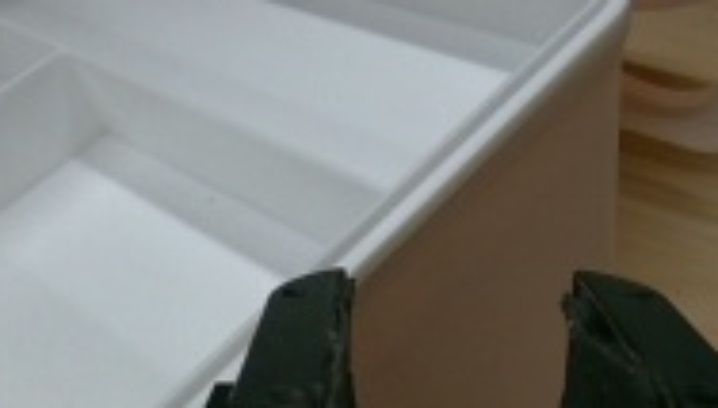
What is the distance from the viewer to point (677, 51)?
0.354 m

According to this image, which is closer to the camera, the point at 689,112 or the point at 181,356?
the point at 181,356

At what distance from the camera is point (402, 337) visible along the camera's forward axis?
5.53 inches

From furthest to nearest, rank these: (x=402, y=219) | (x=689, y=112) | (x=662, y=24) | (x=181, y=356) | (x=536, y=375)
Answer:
(x=662, y=24)
(x=689, y=112)
(x=536, y=375)
(x=181, y=356)
(x=402, y=219)

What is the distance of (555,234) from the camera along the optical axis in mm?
173

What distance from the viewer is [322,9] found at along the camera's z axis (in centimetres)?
22.5

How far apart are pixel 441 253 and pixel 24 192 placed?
110 millimetres

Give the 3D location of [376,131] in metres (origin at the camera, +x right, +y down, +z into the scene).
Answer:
(0.004, -0.015, 0.182)

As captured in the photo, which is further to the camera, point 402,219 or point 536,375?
point 536,375

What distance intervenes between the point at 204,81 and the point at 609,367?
0.500ft

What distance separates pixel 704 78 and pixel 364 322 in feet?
0.852

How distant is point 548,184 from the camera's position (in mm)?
160

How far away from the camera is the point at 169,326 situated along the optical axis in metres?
0.154

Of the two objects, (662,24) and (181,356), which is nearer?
(181,356)

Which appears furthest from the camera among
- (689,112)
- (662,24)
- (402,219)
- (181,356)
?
(662,24)

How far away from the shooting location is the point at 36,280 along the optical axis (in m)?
0.174

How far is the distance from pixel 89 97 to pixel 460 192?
109mm

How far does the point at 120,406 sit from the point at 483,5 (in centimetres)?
11.9

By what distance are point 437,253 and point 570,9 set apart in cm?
7.1

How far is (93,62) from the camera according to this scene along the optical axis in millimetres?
195

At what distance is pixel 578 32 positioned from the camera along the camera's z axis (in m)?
0.150

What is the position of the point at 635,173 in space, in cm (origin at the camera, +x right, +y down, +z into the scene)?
(10.3, -1.1, 30.6)

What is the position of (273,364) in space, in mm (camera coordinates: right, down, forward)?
(-8, 15, 78)
